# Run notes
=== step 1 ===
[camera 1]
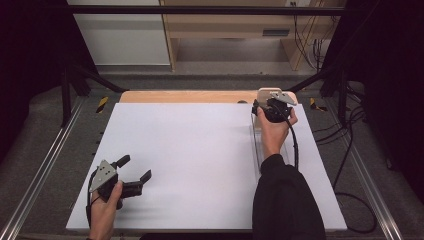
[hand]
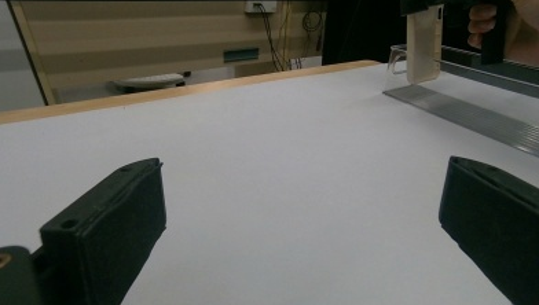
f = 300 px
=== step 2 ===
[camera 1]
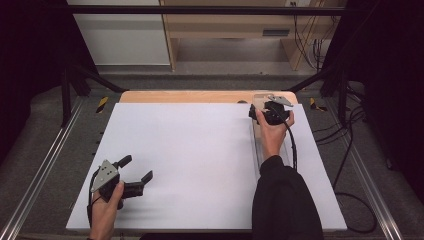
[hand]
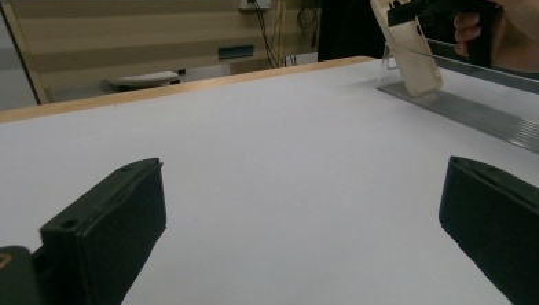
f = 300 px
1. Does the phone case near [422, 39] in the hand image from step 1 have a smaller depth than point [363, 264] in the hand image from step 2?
no
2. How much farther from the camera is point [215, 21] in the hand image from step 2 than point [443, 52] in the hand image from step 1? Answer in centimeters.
99.2 cm
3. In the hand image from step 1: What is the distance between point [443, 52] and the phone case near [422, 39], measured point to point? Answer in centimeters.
approx. 6.0 cm
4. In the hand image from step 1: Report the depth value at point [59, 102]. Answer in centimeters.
approx. 132.4 cm
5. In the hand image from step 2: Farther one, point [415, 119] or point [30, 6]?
point [30, 6]
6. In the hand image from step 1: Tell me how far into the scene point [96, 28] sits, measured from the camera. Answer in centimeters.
approx. 120.2 cm
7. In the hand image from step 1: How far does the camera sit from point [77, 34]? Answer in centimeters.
approx. 117.8 cm
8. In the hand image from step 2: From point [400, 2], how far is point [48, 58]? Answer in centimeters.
approx. 129.9 cm
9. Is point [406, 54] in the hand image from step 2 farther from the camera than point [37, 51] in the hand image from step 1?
no
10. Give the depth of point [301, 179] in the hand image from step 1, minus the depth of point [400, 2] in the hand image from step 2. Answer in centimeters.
-17.2 cm
